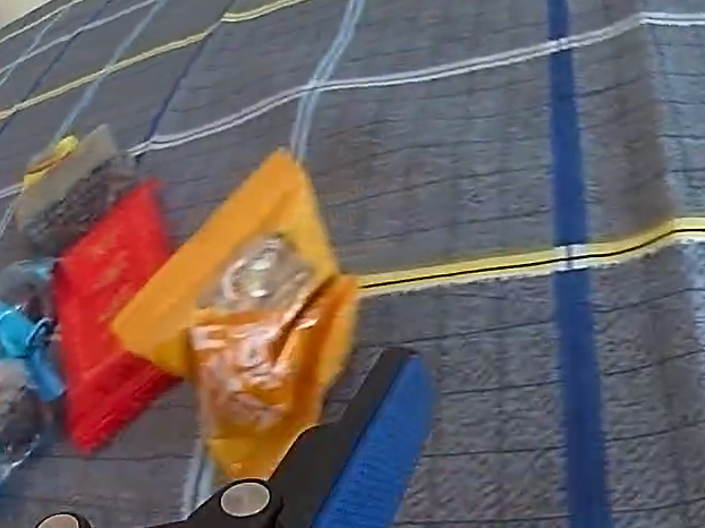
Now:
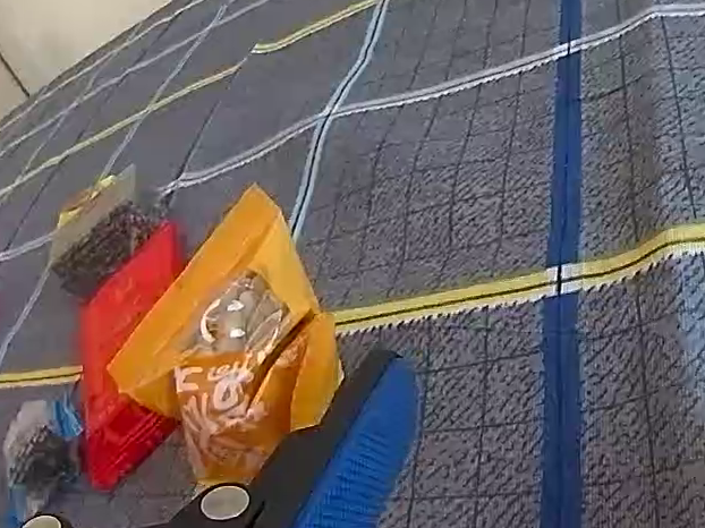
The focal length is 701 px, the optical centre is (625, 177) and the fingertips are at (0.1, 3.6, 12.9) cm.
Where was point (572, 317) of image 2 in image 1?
[584, 291]
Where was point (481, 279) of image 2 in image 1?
[490, 252]
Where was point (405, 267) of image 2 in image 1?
[410, 238]
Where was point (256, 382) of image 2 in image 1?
[281, 341]
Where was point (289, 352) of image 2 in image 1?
[312, 313]
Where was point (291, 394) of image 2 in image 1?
[316, 354]
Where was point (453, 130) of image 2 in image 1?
[449, 112]
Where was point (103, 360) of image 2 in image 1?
[91, 318]
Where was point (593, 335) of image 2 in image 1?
[606, 307]
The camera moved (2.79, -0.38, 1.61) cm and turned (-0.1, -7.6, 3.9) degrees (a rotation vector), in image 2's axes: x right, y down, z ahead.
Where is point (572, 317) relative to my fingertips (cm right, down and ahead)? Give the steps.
In image 1: (584, 291)
Lens distortion: small
Corrected for the turn = (584, 291) rotated by (0.1, 7.6, -3.9) degrees = (685, 289)
Parallax in x = 685 - 572 = 113 px
Pixels from centre = 685 - 625 = 60 px
Depth = (focal length · move right - pixels from centre · move ahead) / parallax = (701 · 2.79 - 60 · 1.61) / 113 = (1955.79 - 96.6) / 113 = 1859.19 / 113 = 16.5 cm
Right of the camera = (x - centre x) · depth / focal length = (572 - 625) · 16.5 / 701 = -1.2 cm
Down from the camera = (y - centre y) · depth / focal length = (317 - 177) · 16.5 / 701 = 3.3 cm
From the fingertips = (right, down, depth) - fingertips = (-1.2, 3.3, 16.5) - (0.1, 3.6, 12.9) = (-1.3, -0.3, 3.6) cm
Is that point where the fingertips would close? no
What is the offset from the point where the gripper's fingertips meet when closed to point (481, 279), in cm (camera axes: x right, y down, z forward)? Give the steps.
In image 1: (490, 252)
Lens distortion: small
Corrected for the turn = (490, 252) rotated by (0.1, 7.6, -3.9) degrees = (590, 255)
Parallax in x = 590 - 481 = 109 px
Pixels from centre = 590 - 625 = -35 px
Depth = (focal length · move right - pixels from centre · move ahead) / parallax = (701 · 2.79 - (-35) · 1.61) / 109 = (1955.79 - (-56.35)) / 109 = 2012.14 / 109 = 18.5 cm
Right of the camera = (x - centre x) · depth / focal length = (481 - 625) · 18.5 / 701 = -3.8 cm
Down from the camera = (y - centre y) · depth / focal length = (279 - 177) · 18.5 / 701 = 2.7 cm
From the fingertips = (right, down, depth) - fingertips = (-3.8, 2.7, 18.5) - (0.1, 3.6, 12.9) = (-3.9, -0.9, 5.6) cm
Is that point where the fingertips would close? no
